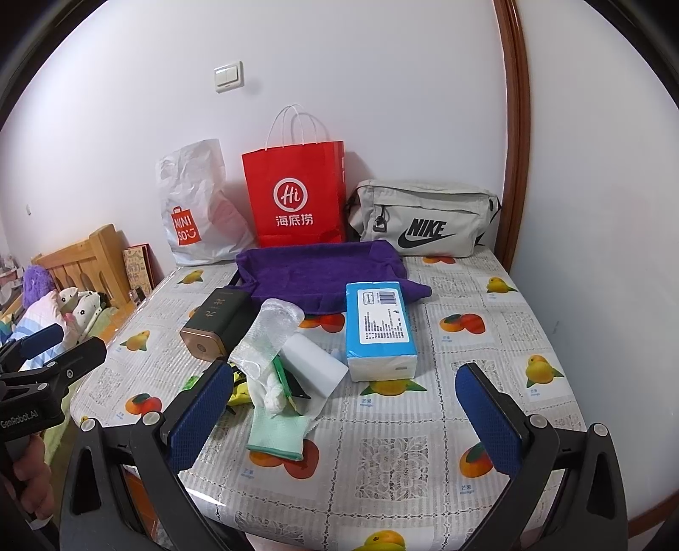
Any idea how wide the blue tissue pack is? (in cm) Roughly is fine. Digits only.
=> 9
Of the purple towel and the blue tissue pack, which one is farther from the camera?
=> purple towel
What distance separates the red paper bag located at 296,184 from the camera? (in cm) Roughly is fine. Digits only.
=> 57
